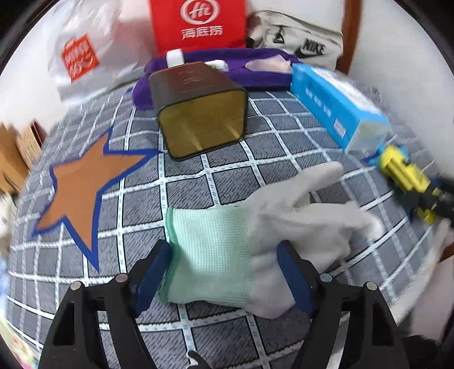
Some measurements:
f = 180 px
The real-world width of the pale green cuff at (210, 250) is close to 2.1 in.
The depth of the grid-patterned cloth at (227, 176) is 6.0 in.
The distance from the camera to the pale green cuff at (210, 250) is 4.3 in.
